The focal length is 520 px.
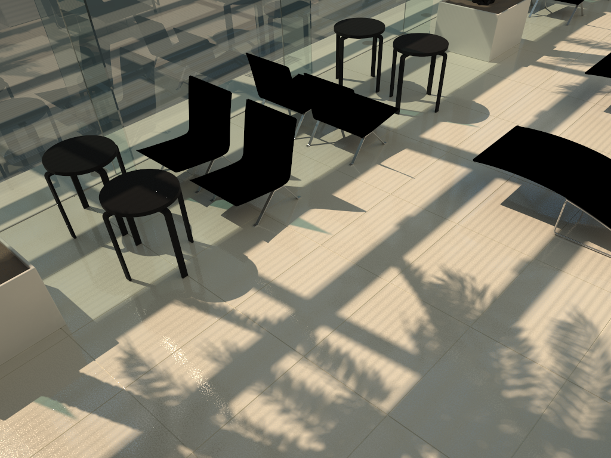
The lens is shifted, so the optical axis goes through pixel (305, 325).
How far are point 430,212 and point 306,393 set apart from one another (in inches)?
101

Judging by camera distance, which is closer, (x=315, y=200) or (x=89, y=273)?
(x=89, y=273)

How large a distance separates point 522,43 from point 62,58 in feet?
22.9

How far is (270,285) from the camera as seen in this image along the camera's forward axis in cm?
470

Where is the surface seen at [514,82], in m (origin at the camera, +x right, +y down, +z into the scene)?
(2.95, -3.44, 7.36)

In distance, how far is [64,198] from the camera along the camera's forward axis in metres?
5.73

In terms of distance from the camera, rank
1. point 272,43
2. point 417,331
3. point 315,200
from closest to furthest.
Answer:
point 417,331 → point 315,200 → point 272,43

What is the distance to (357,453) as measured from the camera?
3545mm

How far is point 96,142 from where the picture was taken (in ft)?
16.4

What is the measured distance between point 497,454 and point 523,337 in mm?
1136

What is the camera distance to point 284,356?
414 cm

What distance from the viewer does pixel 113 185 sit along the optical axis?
450 centimetres

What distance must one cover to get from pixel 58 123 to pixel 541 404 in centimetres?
519

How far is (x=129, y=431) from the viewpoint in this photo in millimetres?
3724

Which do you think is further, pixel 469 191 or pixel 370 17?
pixel 370 17

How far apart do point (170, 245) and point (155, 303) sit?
31.8 inches

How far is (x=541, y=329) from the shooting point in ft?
13.9

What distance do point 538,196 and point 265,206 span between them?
2.87 m

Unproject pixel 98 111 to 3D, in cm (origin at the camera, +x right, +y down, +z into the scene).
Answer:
(-217, -225, 545)

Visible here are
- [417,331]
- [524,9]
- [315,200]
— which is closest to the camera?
[417,331]

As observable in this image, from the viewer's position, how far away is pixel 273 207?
552 centimetres

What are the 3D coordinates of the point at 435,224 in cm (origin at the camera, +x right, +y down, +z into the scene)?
(130, -102, 522)

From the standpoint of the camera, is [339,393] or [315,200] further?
[315,200]
